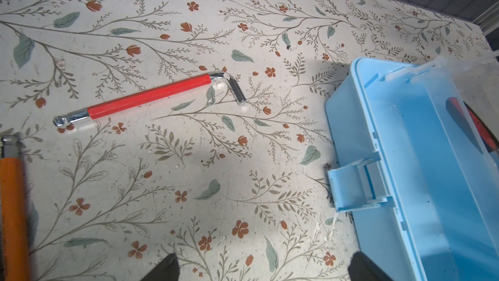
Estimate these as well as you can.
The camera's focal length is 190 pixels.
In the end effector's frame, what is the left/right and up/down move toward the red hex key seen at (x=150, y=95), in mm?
123mm left / 51mm up

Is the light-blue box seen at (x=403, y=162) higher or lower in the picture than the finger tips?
Higher

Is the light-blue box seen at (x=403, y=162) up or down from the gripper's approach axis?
Down

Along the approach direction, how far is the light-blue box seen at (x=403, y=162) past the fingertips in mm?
Approx. 182mm

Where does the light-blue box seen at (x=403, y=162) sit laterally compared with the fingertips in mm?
208mm right

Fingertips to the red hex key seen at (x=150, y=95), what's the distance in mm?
Approx. 202mm

